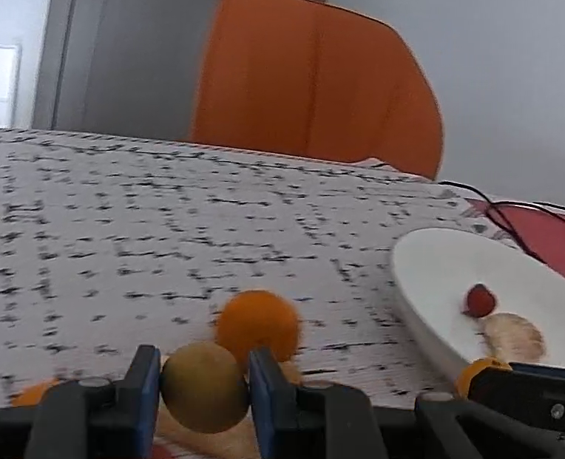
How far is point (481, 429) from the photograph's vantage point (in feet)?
0.29

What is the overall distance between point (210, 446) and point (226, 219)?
0.707 feet

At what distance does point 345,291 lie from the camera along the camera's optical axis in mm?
369

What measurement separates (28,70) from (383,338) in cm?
153.3

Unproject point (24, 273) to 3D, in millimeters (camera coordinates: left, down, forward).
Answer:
(141, 25, 278)

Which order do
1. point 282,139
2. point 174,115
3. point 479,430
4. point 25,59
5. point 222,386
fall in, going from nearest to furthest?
point 479,430 → point 222,386 → point 282,139 → point 25,59 → point 174,115

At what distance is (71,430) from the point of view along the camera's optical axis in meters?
0.08

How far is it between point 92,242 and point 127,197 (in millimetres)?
71

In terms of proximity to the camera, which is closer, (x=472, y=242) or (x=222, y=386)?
(x=222, y=386)

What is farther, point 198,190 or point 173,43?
point 173,43

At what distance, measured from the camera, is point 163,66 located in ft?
5.50

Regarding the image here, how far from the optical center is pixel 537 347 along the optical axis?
333 millimetres

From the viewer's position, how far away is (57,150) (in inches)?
16.90

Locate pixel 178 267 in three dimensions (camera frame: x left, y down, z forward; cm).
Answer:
(6.3, 2.3, 32.9)

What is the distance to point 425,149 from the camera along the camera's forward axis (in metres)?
0.93

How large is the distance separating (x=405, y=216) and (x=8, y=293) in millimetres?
370

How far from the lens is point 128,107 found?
5.550 feet

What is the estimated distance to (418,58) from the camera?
1407 millimetres

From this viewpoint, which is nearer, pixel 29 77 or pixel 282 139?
pixel 282 139

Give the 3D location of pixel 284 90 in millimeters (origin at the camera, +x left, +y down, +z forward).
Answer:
(-5, -210, 817)

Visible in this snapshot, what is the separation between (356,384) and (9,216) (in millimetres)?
237

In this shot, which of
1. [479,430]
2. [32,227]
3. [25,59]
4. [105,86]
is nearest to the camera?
[479,430]

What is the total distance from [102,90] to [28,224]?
1432 millimetres
